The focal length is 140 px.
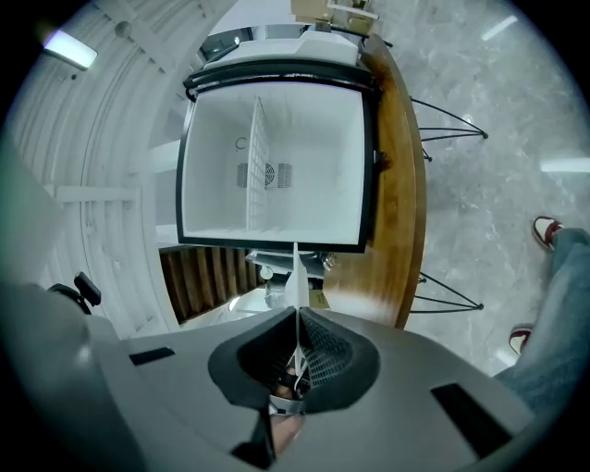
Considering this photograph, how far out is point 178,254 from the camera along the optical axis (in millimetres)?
2151

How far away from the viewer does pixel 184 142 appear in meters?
0.28

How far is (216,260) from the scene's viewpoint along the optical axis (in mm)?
2761

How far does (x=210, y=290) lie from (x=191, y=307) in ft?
1.89

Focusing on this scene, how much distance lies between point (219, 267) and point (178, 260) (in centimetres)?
87.1

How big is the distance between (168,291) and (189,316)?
723mm

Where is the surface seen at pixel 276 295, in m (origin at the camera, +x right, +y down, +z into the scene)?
(-0.373, 1.167, 2.598)

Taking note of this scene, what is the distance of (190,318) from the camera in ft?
7.10

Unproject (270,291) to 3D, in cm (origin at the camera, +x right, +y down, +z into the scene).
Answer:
(-48.3, 109.8, 261.2)

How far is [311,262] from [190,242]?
1633 mm

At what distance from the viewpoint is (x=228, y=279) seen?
3.11m

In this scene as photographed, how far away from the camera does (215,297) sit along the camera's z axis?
110.03 inches

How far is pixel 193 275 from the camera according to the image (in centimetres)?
237.6

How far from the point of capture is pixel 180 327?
194.8 cm
